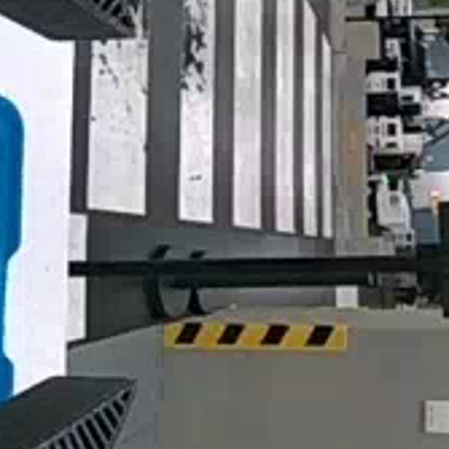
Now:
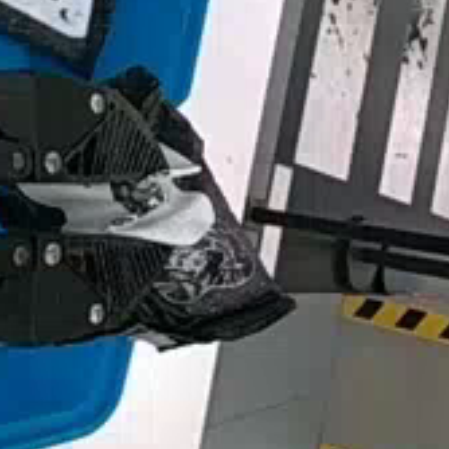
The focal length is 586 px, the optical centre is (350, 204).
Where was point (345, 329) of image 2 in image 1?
[169, 357]
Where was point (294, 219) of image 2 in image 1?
[96, 266]
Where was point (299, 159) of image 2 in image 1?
[92, 204]
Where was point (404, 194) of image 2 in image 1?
[204, 214]
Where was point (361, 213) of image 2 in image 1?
[165, 242]
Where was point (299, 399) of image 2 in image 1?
[134, 438]
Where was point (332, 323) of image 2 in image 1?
[154, 355]
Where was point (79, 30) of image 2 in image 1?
out of view
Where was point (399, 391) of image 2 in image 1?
[232, 404]
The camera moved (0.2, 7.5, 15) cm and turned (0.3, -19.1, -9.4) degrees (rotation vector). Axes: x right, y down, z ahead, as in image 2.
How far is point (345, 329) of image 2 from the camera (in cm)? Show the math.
Same point in image 1: (169, 357)
Lens distortion: small
Corrected for the turn = (169, 357) rotated by (-0.3, 19.1, 9.4) degrees = (347, 338)
Disparity in y = 338 - 329 = 9 px, too small to triangulate
Depth by eye: about 242.6 cm
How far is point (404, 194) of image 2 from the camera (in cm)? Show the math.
Same point in image 1: (204, 214)
Lens distortion: small
Corrected for the turn = (204, 214) rotated by (-0.3, 19.1, 9.4) degrees = (402, 209)
Disparity in y = 209 - 194 = 15 px
Pixels from centre = 209 - 204 = 5 px
Depth = (focal length * move down - pixels from centre * move ahead) / disparity = (586 * 7.5 - 5 * 15) / 15 = (4395 - 75) / 15 = 4320 / 15 = 288.0 cm
